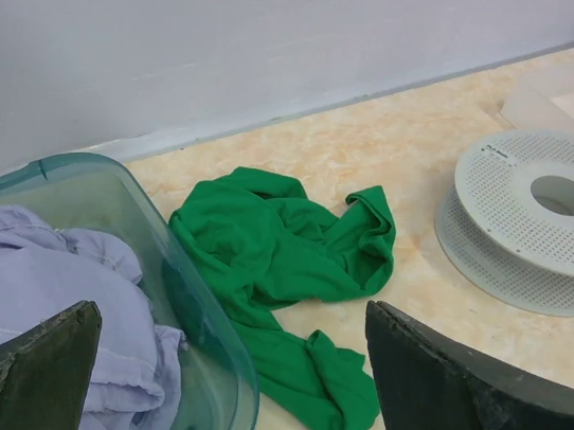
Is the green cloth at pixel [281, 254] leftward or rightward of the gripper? Right, judging by the image.
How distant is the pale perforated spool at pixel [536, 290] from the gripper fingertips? That's about 42.6 centimetres.
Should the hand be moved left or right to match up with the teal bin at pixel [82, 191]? That's left.
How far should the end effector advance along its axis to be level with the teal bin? Around 28.4 centimetres forward.
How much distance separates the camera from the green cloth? I'd estimate 43.7 centimetres.
